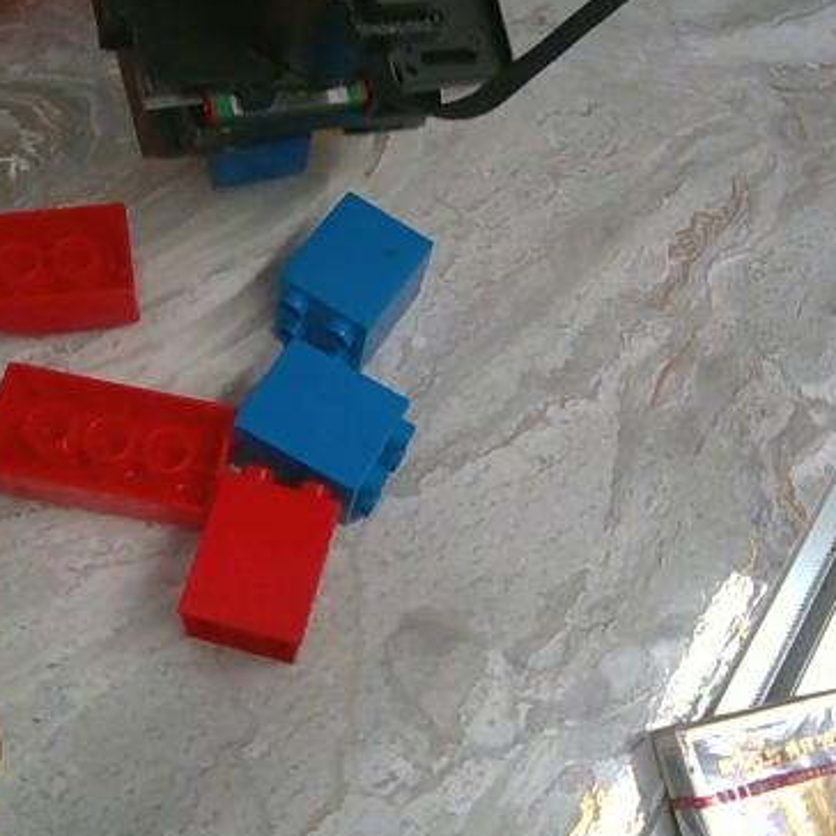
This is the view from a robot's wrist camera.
| offset to the printed card at <798, 807>, gripper frame (mm; use signs: + is right and up and forward) | (95, -128, 98) |
